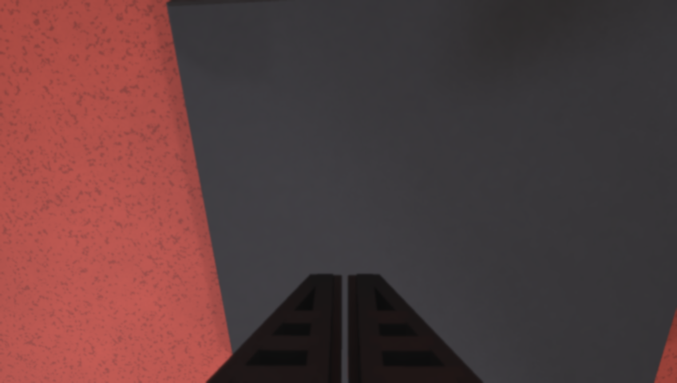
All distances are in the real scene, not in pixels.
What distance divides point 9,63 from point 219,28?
0.071 metres

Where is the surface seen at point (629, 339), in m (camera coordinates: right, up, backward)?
(0.089, -0.045, -0.162)

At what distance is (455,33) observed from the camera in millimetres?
123

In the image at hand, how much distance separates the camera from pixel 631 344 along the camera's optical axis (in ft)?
0.536

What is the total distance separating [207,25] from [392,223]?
6.9 cm

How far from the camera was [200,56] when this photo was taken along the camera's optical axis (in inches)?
5.02

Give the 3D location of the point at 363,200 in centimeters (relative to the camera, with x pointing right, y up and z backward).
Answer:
(0.7, -0.2, -14.4)

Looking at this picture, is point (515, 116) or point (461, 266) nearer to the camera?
point (515, 116)

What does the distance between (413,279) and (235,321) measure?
0.056m

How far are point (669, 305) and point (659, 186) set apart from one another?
0.134ft

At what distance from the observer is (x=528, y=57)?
0.410ft

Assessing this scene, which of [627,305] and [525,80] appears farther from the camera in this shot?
[627,305]

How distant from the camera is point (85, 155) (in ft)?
0.538

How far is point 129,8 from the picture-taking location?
0.143 metres

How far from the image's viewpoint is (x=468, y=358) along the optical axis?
0.168 m

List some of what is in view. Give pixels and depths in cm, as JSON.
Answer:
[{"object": "box", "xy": [447, 168], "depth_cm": 13.9}]

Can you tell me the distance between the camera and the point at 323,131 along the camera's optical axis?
0.135 m

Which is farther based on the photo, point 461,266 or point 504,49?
point 461,266
